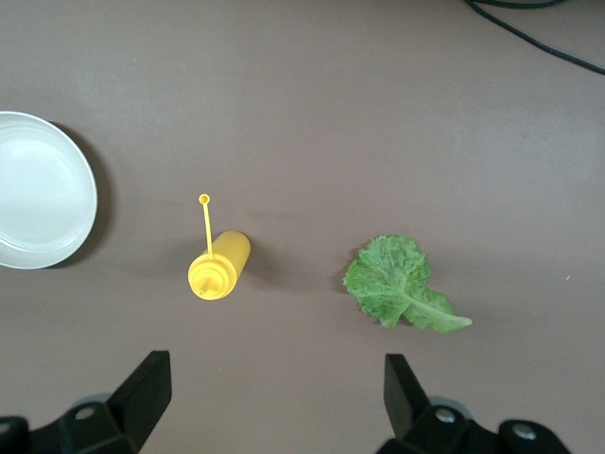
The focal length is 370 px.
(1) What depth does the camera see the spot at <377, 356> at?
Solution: The camera is separated from the spot at <377, 356> by 0.523 meters.
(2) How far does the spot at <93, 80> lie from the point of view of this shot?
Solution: Measured from the camera, the spot at <93, 80> is 0.459 meters away.
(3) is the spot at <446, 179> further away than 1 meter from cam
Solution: no
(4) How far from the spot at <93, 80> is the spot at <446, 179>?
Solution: Between the spot at <446, 179> and the spot at <93, 80>, the distance is 0.471 meters.
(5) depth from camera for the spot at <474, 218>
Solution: The depth of the spot at <474, 218> is 0.488 meters.
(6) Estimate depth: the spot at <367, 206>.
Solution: From the viewpoint of this photo, the spot at <367, 206> is 0.486 meters away.
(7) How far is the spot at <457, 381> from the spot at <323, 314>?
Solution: In the real scene, the spot at <457, 381> and the spot at <323, 314> are separated by 0.222 meters, point to point.
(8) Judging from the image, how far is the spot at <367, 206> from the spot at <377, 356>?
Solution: The 3D distance between the spot at <367, 206> and the spot at <377, 356> comes to 0.216 meters.
